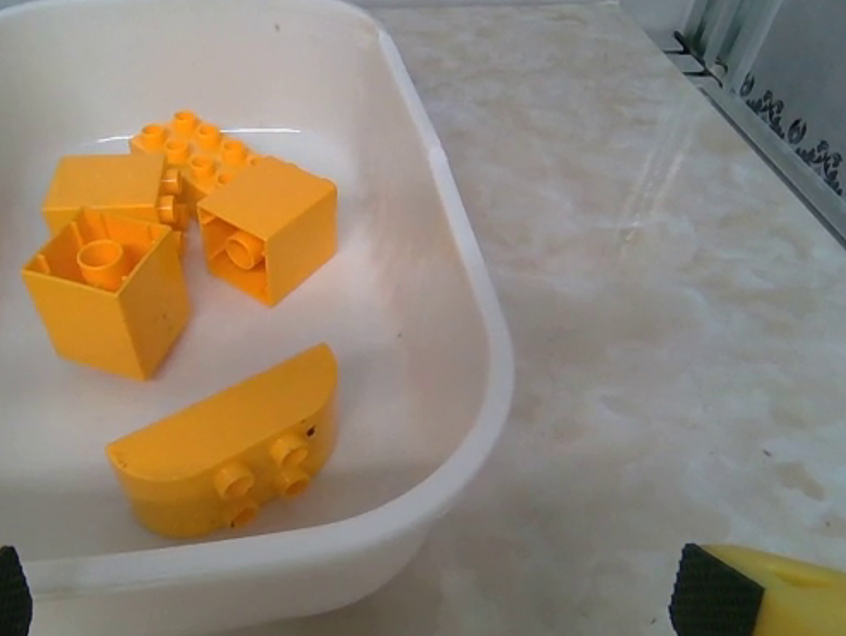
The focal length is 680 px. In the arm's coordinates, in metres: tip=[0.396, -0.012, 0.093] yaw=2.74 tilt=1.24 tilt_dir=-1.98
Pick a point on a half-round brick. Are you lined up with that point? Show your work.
Half-round brick: at (223, 448)
Going straight down, the gripper lands: below the picture
Gap right in the picture ≈ -0.031 m
Gap up in the picture ≈ 0.054 m
Picture right, in the arm's axes = (cos(yaw), sin(yaw)) = (cos(2.74), sin(2.74)) = (-0.920, 0.391)
Picture up, in the arm's axes = (-sin(yaw), cos(yaw)) = (-0.391, -0.920)
Move = gap right * picture right + gap up * picture up = -0.031 * (-0.920, 0.391) + 0.054 * (-0.391, -0.920) = (0.007, -0.062) m
Target = tip + move = (0.396, -0.012) + (0.007, -0.062) = (0.403, -0.074) m
Distance to move = sqrt(0.007^2 + (-0.062)^2) = 0.062 m
Lined up (within 0.02 m)? 0.062 >= 0.02, so no
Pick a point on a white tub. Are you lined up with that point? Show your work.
White tub: at (471, 302)
Going straight down, the gripper lands: below the picture
Gap right in the picture ≈ 0.029 m
Gap up in the picture ≈ 0.075 m
Picture right, in the arm's axes = (cos(yaw), sin(yaw)) = (cos(2.74), sin(2.74)) = (-0.920, 0.391)
Picture up, in the arm's axes = (-sin(yaw), cos(yaw)) = (-0.391, -0.920)
Move = gap right * picture right + gap up * picture up = 0.029 * (-0.920, 0.391) + 0.075 * (-0.391, -0.920) = (-0.056, -0.058) m
Target = tip + move = (0.396, -0.012) + (-0.056, -0.058) = (0.340, -0.070) m
Distance to move = sqrt((-0.056)^2 + (-0.058)^2) = 0.081 m
Lined up (within 0.02 m)? 0.081 >= 0.02, so no
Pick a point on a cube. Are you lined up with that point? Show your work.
Cube: at (108, 288)
Going straight down, the gripper lands: below the picture
Gap right in the picture ≈ -0.070 m
Gap up in the picture ≈ 0.106 m
Picture right, in the arm's axes = (cos(yaw), sin(yaw)) = (cos(2.74), sin(2.74)) = (-0.920, 0.391)
Picture up, in the arm's axes = (-sin(yaw), cos(yaw)) = (-0.391, -0.920)
Move = gap right * picture right + gap up * picture up = -0.070 * (-0.920, 0.391) + 0.106 * (-0.391, -0.920) = (0.023, -0.125) m
Target = tip + move = (0.396, -0.012) + (0.023, -0.125) = (0.419, -0.137) m
Distance to move = sqrt(0.023^2 + (-0.125)^2) = 0.127 m
Lined up (within 0.02 m)? 0.127 >= 0.02, so no
